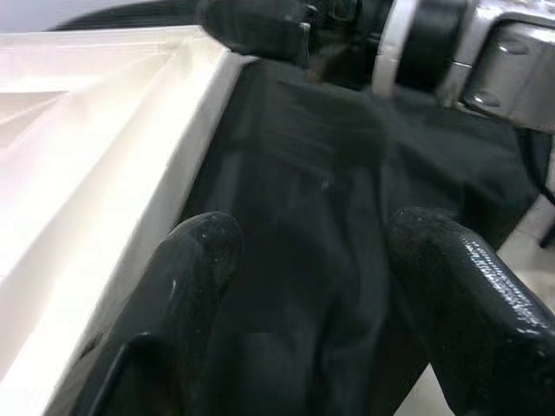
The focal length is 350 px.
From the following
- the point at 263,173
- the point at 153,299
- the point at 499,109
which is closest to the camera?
the point at 153,299

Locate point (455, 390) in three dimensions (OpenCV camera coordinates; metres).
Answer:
(0.033, 0.034, 0.065)

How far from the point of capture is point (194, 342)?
64 mm

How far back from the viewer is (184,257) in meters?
0.070

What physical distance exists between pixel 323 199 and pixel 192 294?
0.504 feet

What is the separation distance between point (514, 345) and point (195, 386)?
55 millimetres

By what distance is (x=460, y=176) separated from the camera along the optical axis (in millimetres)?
225

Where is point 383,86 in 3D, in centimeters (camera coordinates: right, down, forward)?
(5.2, -6.1, 17.6)

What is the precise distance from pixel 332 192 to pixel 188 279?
0.158 m

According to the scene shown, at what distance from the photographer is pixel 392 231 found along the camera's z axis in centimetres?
9.6

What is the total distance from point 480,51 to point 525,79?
22mm

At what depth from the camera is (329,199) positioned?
21.1 cm

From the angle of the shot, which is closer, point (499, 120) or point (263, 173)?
point (499, 120)

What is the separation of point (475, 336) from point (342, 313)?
0.351 feet

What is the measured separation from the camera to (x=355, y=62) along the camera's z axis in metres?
0.171

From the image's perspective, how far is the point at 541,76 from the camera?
0.474 ft

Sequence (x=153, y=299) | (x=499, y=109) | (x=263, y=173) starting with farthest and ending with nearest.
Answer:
(x=263, y=173) → (x=499, y=109) → (x=153, y=299)

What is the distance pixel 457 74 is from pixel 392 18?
0.039m

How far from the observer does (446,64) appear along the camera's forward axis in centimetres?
15.9

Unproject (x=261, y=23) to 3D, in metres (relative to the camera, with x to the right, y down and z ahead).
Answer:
(-0.009, -0.088, 0.167)

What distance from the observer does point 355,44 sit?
0.543 ft

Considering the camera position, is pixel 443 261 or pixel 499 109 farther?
pixel 499 109
